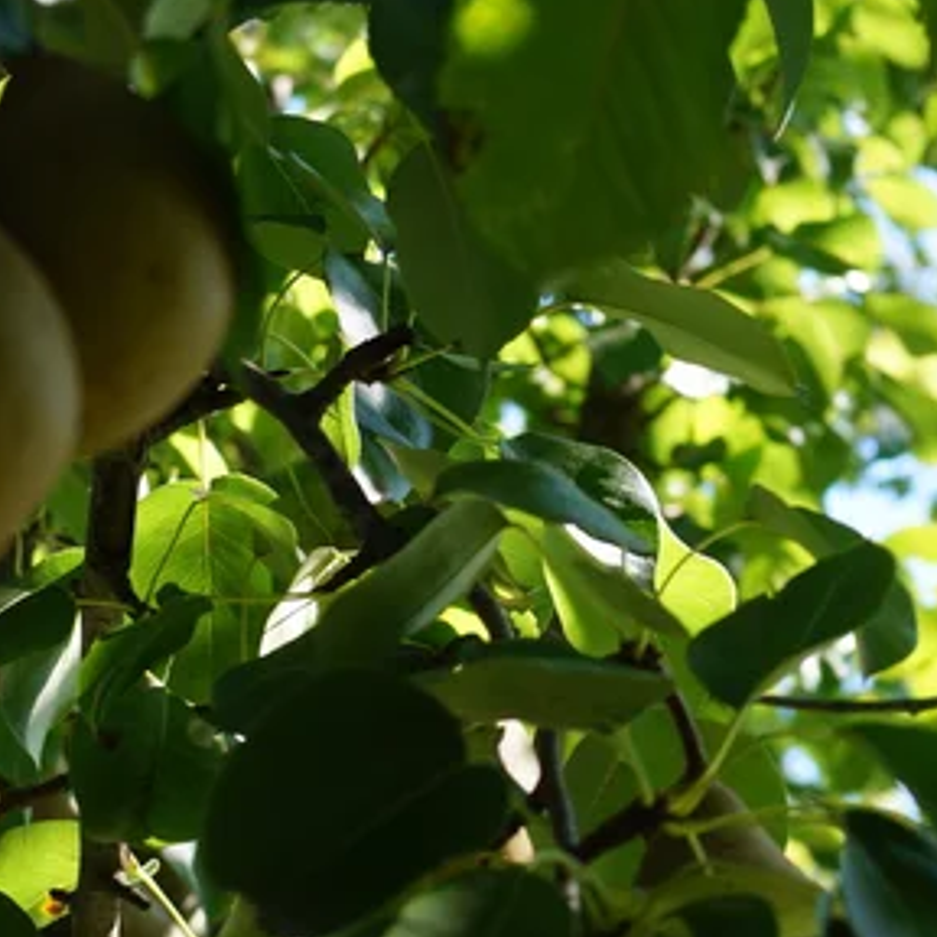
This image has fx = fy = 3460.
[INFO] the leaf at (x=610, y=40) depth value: 63.9 cm
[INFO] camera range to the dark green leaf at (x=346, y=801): 66.3 cm
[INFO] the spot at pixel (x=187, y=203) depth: 63.8 cm
